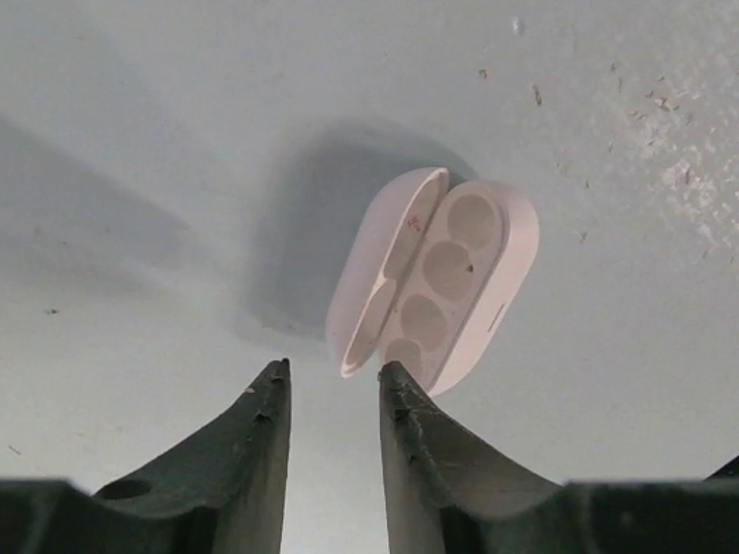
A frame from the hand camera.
Prompt: please estimate depth for the point at 605,58
Response: 6.4 inches

Prompt: How far does the point at 328,384 sit from the point at 421,55?
Response: 4.1 inches

Prompt: The point at 222,237 from the point at 512,79, distance?
Response: 3.4 inches

Prompt: which one closer to camera, the point at 421,55 or the point at 328,384?
Response: The point at 421,55

Prompt: The point at 414,72 is how far from the point at 86,216?
Response: 3.5 inches

Prompt: Estimate the camera's range to the point at 86,216.
Response: 5.8 inches

Prompt: What's the depth of the point at 414,72 in this frame?
Response: 5.9 inches

